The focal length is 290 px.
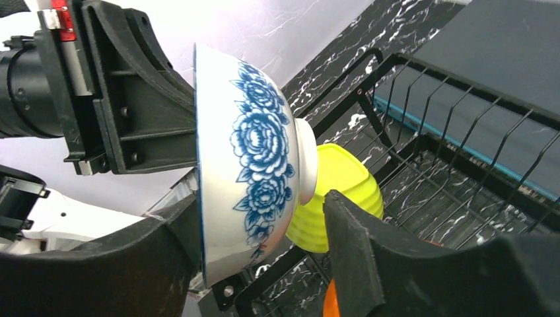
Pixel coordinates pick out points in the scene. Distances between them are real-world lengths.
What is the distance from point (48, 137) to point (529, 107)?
0.338 m

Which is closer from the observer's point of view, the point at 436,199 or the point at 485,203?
the point at 485,203

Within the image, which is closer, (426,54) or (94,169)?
(94,169)

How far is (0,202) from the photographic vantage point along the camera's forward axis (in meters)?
0.369

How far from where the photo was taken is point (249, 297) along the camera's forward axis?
0.489 meters

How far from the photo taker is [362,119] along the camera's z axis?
0.594 metres

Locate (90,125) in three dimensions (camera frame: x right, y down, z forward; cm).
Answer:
(-11.5, -2.2, 17.2)

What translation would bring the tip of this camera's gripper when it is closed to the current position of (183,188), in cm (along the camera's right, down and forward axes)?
(-25.5, 5.6, 63.0)

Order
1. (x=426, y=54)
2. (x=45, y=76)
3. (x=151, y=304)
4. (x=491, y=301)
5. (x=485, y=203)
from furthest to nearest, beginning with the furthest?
1. (x=426, y=54)
2. (x=485, y=203)
3. (x=45, y=76)
4. (x=151, y=304)
5. (x=491, y=301)

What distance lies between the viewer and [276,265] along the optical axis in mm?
483

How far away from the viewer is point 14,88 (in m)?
0.166

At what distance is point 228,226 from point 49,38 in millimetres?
140

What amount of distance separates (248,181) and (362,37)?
2.387 feet

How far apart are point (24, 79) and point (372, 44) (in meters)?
0.685

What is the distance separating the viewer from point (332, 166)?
256 mm

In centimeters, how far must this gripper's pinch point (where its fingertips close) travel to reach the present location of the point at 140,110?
10.0

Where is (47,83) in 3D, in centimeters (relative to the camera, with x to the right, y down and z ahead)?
(-13.6, -4.5, 16.4)

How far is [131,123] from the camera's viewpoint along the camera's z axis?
18.1 centimetres

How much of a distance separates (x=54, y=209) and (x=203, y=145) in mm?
440

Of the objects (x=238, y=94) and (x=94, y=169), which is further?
(x=94, y=169)

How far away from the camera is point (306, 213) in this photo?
231 millimetres

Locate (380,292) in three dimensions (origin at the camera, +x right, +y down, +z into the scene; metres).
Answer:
(0.025, 0.032, 0.070)

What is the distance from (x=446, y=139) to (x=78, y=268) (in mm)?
493

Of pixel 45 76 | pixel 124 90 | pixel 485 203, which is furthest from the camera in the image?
pixel 485 203

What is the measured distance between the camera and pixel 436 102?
478mm

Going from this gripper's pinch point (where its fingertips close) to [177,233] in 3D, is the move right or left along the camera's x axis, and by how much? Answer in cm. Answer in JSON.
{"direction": "left", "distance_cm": 2.9}

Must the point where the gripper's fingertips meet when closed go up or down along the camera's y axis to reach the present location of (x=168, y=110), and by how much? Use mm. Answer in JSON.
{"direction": "up", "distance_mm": 50}
